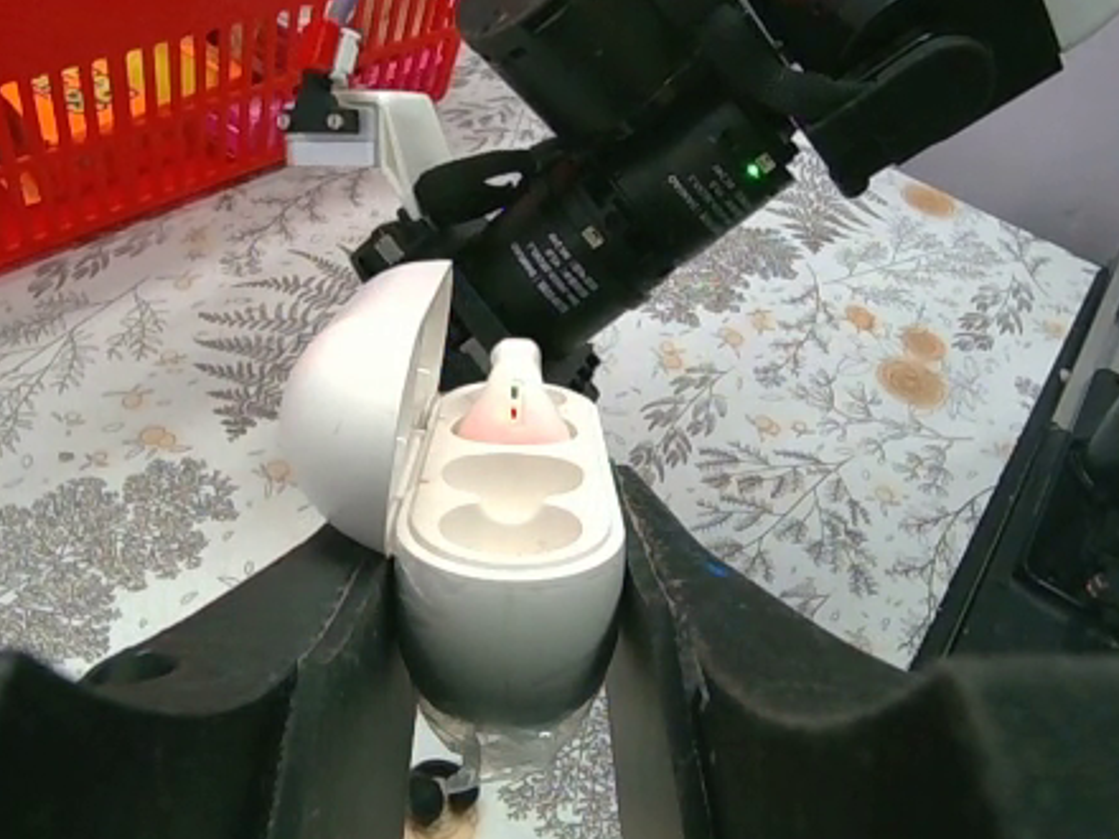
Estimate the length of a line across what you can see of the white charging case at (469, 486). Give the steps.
Physical span ~ 5.1 cm
Endpoints: (357, 294), (591, 693)
Span in the image = sqrt((591 - 357)**2 + (693 - 294)**2) = 463 px
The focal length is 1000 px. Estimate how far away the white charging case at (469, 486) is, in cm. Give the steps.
Distance = focal length * physical span / span in the image = 1000 * 5.1 / 463 = 11.0 cm
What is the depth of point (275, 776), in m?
0.05
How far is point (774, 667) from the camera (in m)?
0.07
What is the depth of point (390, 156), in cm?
35.5
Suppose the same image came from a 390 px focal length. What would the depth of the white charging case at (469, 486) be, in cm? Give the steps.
Distance = focal length * physical span / span in the image = 390 * 5.1 / 463 = 4.3 cm
